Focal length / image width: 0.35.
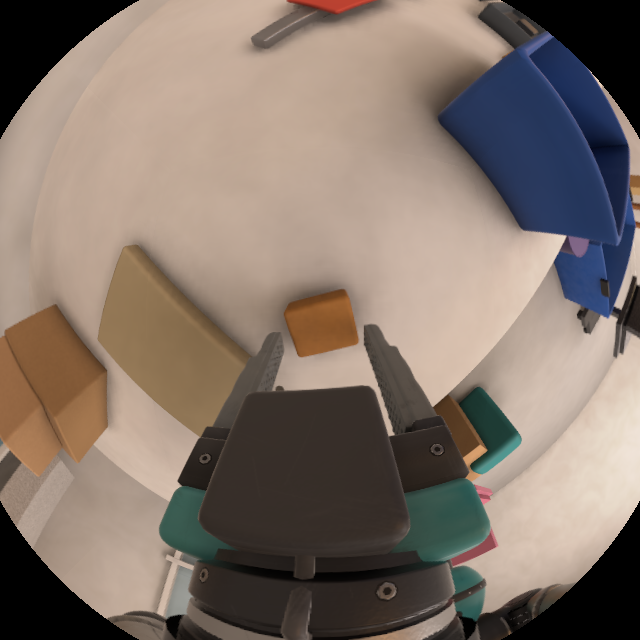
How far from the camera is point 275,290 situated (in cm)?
19.9

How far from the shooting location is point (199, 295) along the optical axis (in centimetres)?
20.1

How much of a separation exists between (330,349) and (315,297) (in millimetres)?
46

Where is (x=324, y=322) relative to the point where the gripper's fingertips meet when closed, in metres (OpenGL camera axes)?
(0.001, 0.012, -0.009)

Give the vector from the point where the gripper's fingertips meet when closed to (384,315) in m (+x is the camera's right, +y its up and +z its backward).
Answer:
(0.059, 0.018, -0.037)

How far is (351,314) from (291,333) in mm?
51

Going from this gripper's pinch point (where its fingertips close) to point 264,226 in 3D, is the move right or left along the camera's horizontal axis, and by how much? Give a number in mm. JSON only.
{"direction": "left", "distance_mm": 51}

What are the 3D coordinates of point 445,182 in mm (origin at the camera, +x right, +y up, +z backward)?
(118, 129, -157)

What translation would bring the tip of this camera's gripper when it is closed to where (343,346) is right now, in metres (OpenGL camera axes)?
(0.017, -0.008, -0.016)

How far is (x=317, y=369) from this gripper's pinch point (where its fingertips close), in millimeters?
71

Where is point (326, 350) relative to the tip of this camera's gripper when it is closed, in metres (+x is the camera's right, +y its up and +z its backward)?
(0.003, -0.012, -0.018)

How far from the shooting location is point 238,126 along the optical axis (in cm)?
14.1

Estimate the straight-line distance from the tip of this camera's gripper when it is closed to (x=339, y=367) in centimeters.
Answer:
7.1

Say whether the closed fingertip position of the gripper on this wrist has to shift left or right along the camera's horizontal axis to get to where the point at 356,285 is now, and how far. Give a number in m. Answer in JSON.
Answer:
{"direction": "right", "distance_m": 0.030}

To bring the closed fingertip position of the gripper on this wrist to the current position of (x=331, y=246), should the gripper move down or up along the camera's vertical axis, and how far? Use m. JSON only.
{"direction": "up", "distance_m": 0.077}

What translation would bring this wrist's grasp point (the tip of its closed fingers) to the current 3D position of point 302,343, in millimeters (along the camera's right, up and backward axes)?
(-17, -6, -16)

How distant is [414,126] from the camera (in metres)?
0.138

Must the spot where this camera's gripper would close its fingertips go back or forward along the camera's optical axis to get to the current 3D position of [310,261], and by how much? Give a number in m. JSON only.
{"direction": "forward", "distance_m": 0.021}

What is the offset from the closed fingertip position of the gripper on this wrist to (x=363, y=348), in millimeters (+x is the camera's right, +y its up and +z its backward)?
(41, -15, -50)
